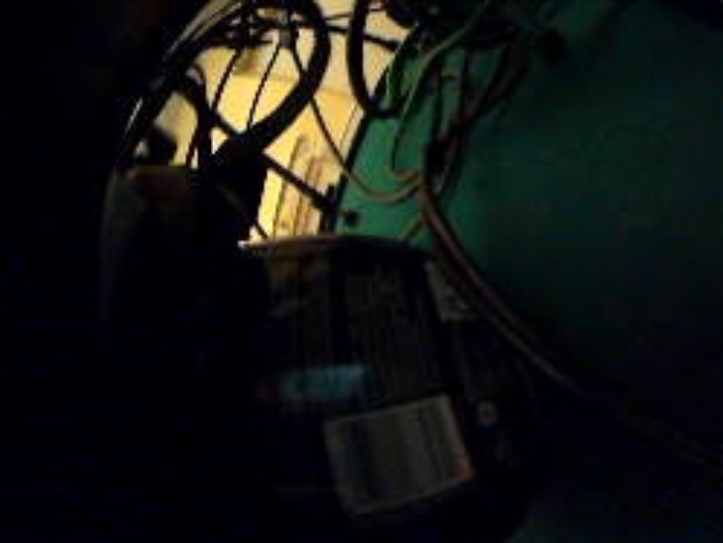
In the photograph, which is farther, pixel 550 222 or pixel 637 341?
pixel 550 222

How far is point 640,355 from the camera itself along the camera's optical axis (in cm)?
2.9

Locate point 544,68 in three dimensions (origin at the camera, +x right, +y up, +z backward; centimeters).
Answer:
(7.2, 10.2, -6.1)

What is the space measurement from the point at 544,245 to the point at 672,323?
5.5 centimetres

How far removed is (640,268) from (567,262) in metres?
0.027

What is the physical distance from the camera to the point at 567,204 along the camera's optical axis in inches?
2.27

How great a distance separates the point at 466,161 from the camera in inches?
4.82

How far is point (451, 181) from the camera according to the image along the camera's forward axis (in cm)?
13.6

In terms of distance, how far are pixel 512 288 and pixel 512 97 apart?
102 mm

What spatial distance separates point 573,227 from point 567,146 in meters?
0.035

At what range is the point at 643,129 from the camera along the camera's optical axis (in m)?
0.025

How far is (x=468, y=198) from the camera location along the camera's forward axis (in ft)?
0.385

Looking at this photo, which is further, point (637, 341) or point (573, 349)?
point (573, 349)

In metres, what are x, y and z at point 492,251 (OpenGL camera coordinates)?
(0.059, 0.009, -0.097)

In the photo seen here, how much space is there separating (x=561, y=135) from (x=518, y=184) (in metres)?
0.030

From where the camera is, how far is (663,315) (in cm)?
2.3

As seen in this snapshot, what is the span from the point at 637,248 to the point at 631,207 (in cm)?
1.3

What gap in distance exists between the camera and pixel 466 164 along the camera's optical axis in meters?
0.122

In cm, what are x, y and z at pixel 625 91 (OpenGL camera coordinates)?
(8.0, 6.7, -2.7)

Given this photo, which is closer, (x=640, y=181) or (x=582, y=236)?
(x=640, y=181)

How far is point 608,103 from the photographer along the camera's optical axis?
0.116 feet
